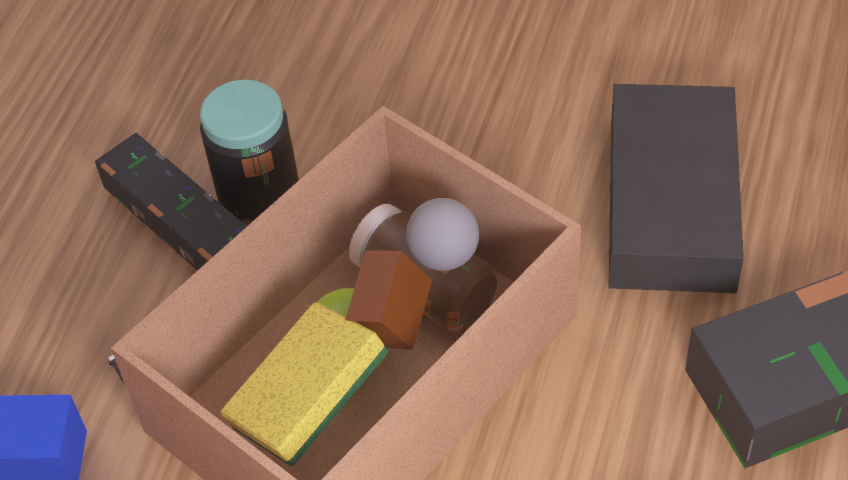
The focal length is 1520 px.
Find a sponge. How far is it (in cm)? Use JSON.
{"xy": [304, 383], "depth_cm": 110.1}
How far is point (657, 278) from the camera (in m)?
1.24
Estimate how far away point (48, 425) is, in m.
1.14
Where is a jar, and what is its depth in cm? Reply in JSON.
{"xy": [247, 146], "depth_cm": 124.4}
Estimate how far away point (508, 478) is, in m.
1.16
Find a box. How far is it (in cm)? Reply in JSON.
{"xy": [167, 200], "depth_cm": 129.2}
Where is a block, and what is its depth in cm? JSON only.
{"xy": [390, 298], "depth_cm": 111.8}
